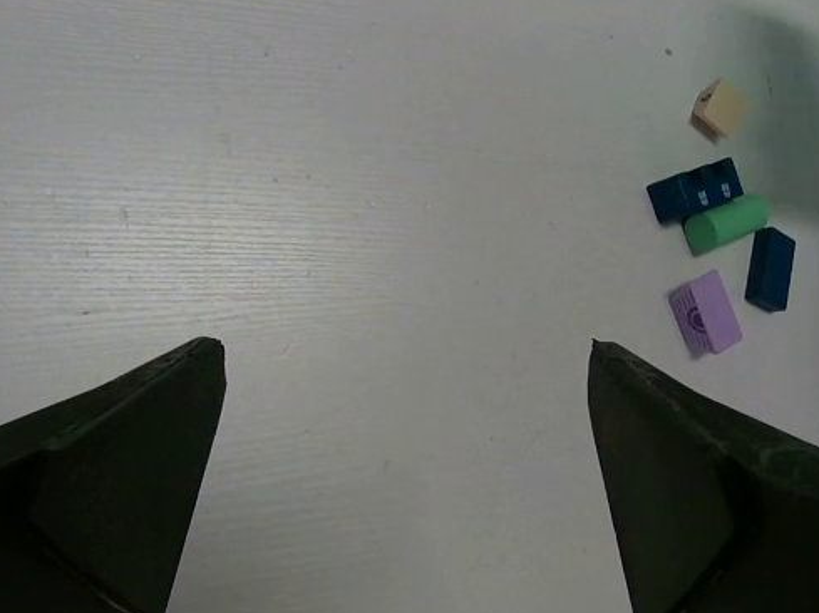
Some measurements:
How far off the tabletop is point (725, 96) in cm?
1.7 cm
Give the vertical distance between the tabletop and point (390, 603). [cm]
0.0 cm
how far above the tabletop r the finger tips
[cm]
21.1 cm
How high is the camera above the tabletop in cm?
35.0 cm
